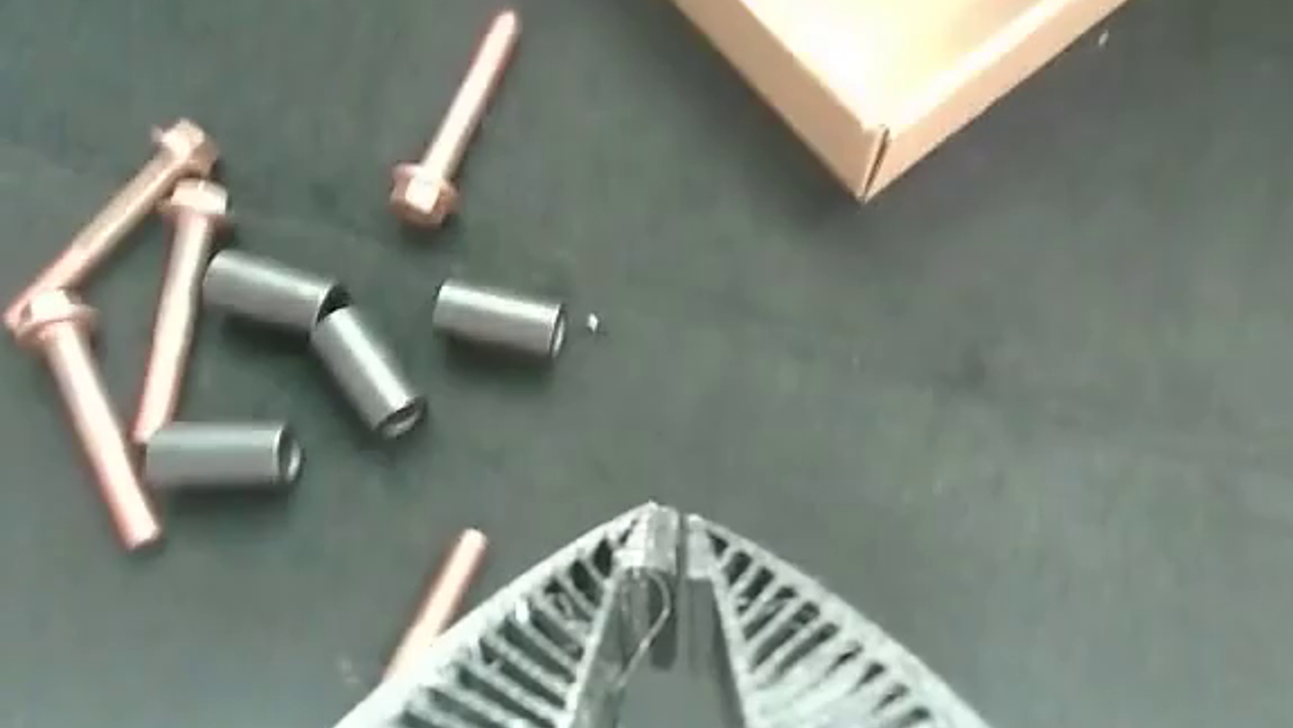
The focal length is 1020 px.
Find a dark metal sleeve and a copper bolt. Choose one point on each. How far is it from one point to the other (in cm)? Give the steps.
Dark metal sleeve: at (348, 348), depth ≈ 29.2 cm
Copper bolt: at (57, 325), depth ≈ 29.2 cm
Offset across the image ≈ 8.2 cm
Depth offset = 29.2 − 29.2 = 0.0 cm
Distance = √(offset across the image² + depth offset²) = √(8.2² + 0.0²) = 8.2 cm
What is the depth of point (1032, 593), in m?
0.285
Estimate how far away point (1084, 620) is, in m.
0.283
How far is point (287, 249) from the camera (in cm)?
31.3
